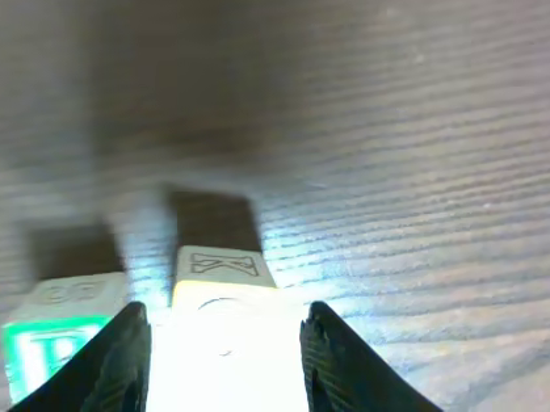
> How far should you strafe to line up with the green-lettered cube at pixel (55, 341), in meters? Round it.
left by 0.05 m
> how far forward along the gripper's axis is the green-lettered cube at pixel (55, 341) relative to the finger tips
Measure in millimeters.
14 mm
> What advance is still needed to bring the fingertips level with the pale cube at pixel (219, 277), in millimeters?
26 mm
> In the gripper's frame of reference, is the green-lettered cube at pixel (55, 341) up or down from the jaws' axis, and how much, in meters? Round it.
down by 0.02 m
